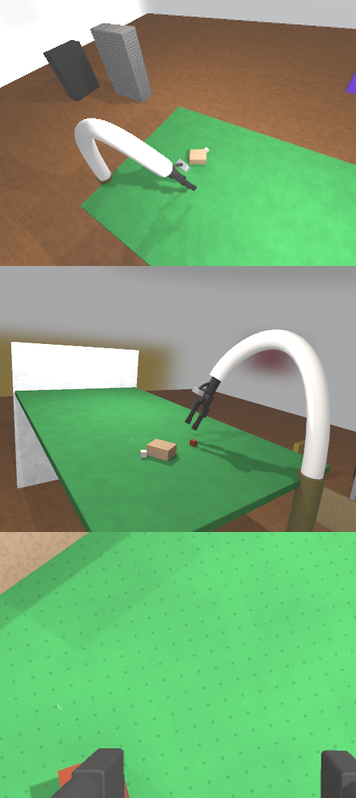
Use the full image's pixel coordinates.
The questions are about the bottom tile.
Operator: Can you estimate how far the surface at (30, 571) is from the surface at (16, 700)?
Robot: 3.1 inches
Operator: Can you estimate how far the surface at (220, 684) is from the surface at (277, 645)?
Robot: 1.6 inches
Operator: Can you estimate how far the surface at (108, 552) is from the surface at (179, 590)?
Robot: 2.0 inches
